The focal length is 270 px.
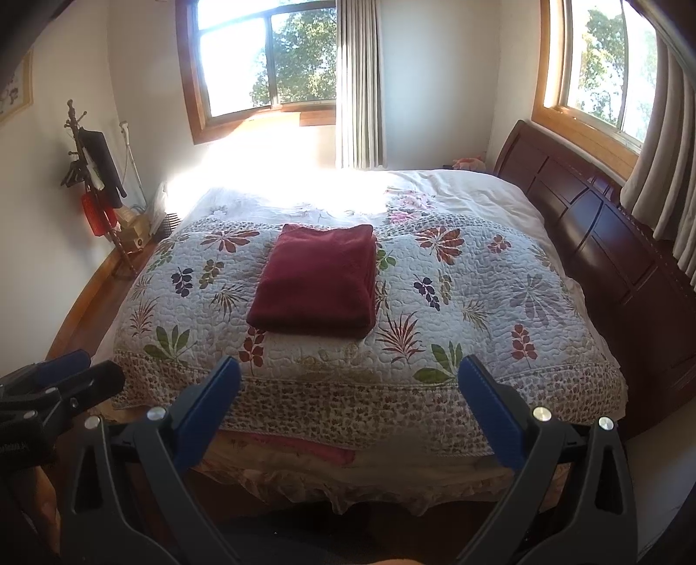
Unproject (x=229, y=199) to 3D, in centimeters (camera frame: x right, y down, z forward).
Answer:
(-71.8, -50.7, 141.1)

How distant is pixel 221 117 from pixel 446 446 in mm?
2743

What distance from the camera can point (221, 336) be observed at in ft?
1.668

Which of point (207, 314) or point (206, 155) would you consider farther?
point (206, 155)

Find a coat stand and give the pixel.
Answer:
(74, 124)

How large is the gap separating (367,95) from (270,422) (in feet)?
6.630

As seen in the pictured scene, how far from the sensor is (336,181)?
1479 millimetres

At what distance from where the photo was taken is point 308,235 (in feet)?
2.010

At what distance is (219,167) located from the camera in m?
2.102

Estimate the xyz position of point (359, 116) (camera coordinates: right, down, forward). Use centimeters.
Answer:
(7.0, -126.2, 170.6)

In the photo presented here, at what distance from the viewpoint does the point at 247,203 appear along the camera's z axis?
1.364 meters

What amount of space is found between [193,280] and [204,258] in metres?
0.077

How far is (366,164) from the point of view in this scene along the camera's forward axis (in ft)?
6.546

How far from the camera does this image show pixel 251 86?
1.730 metres

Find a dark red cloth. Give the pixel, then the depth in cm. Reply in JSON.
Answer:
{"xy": [317, 285], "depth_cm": 49.9}

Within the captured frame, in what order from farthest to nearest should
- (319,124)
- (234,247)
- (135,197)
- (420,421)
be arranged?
(135,197) > (319,124) > (234,247) > (420,421)

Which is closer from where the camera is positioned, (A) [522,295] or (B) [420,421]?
(B) [420,421]

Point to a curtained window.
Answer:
(609, 65)

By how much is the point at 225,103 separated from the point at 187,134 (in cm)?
47.4

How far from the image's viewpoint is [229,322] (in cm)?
52.6

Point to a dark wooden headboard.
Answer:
(609, 243)
